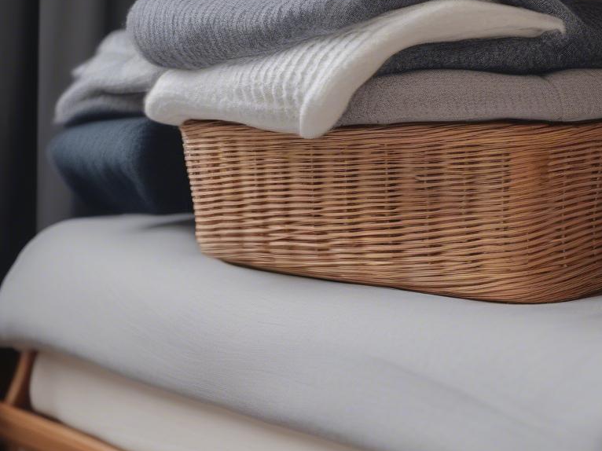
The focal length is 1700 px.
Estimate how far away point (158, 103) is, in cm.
133.6
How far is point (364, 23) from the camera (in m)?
1.183
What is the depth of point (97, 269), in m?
1.440
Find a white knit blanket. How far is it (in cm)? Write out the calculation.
Pixel: (328, 65)
Edges: (152, 117), (560, 20)
Apparent span = √((560 − 152)² + (117 − 20)²) = 419 px
Actual span ≈ 29.3 cm
Distance = focal length × actual span / apparent span = 1700 × 29.3 / 419 = 118.9 cm
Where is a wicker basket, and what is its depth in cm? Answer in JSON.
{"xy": [447, 203], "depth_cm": 121.6}
